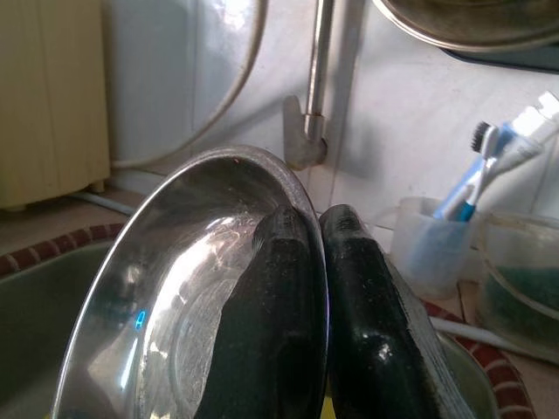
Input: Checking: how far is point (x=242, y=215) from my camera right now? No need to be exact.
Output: approx. 7in
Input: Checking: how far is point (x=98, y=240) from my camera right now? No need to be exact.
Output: approx. 15in
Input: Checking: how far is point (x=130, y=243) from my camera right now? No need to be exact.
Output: approx. 7in
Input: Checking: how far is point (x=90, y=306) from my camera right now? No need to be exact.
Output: approx. 7in
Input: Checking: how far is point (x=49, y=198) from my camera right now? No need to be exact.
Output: approx. 15in
